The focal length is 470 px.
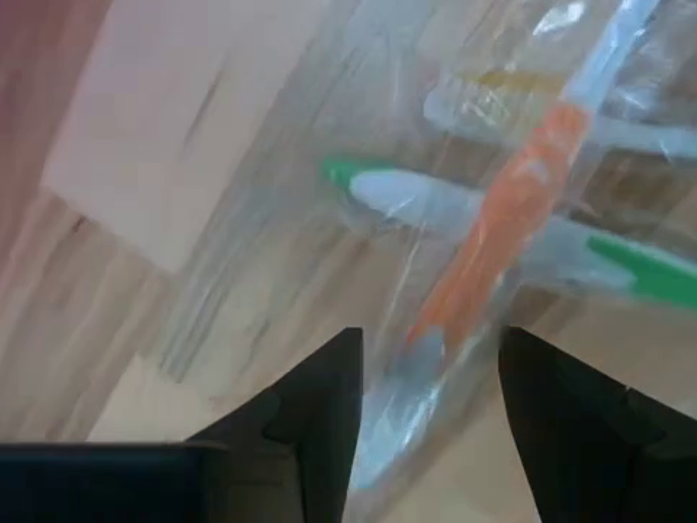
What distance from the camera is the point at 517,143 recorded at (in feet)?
0.331

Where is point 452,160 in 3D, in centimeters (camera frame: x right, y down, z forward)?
(2.4, -2.3, 10.5)

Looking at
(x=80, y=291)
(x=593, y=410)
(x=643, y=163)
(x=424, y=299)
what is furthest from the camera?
(x=80, y=291)

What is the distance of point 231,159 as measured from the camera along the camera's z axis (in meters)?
0.118

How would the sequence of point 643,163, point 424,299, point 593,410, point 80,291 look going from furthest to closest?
1. point 80,291
2. point 424,299
3. point 643,163
4. point 593,410

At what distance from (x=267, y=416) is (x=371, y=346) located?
0.198 feet

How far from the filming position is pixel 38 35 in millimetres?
121

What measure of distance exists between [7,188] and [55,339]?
4.4cm

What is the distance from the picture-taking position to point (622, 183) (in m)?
0.097

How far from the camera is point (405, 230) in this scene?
0.368 ft

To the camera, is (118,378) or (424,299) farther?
(118,378)

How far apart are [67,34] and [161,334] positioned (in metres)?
0.078

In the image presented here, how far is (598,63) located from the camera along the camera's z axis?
93mm

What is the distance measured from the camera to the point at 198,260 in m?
0.128

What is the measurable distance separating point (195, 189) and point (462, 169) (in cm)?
6.6

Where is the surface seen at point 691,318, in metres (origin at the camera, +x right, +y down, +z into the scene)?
(0.080, 0.013, 0.101)

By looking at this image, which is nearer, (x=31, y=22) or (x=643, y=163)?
(x=643, y=163)

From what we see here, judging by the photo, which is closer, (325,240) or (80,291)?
(325,240)

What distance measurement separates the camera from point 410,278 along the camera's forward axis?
115mm

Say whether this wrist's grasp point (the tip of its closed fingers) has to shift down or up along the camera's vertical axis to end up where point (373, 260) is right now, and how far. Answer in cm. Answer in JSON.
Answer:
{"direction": "up", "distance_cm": 2.0}

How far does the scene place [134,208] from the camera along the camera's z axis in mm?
128

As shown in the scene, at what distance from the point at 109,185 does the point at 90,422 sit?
7.5cm

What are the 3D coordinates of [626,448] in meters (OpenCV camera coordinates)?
(0.035, 0.024, 0.056)

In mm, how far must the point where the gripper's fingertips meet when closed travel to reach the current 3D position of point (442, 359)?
12

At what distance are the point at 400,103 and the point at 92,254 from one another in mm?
93

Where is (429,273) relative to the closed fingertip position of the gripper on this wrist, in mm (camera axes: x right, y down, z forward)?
(-2, -17, 6)

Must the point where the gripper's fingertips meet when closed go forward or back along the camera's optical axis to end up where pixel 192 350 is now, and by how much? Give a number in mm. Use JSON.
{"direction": "forward", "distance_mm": 28}
